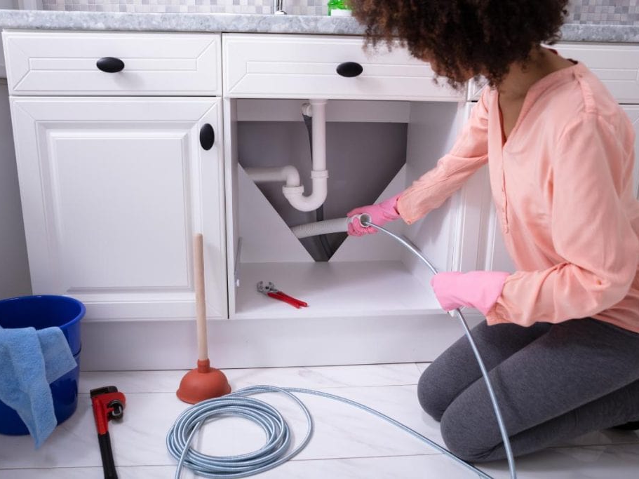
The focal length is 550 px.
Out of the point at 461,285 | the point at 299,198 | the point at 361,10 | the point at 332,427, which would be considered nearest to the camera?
the point at 361,10

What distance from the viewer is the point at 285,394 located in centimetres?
137

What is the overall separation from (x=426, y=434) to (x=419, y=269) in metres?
0.56

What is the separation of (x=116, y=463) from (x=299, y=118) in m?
1.06

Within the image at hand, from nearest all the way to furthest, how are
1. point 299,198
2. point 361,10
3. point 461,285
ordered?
1. point 361,10
2. point 461,285
3. point 299,198

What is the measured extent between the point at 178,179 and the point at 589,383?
0.96 m

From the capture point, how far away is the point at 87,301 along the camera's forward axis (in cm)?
135

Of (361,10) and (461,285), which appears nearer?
(361,10)

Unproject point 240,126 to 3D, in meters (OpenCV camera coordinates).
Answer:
(-0.25, -0.36, 1.77)

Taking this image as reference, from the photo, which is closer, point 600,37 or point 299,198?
point 600,37

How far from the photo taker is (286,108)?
1665mm

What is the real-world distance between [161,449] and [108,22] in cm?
92

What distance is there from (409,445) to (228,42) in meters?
0.97

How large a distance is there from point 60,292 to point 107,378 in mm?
262

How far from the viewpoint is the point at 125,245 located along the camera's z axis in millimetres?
1318

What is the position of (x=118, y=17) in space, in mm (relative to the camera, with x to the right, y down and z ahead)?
(-434, -480, 1192)

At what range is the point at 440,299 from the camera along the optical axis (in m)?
1.11

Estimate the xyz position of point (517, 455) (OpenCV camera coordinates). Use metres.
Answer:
(0.40, 0.44, 1.12)

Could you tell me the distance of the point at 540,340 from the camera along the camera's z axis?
3.62ft

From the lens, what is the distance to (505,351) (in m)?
1.23

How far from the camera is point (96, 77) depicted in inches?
48.1

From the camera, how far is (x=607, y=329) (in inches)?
41.0

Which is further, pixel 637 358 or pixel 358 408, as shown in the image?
pixel 358 408
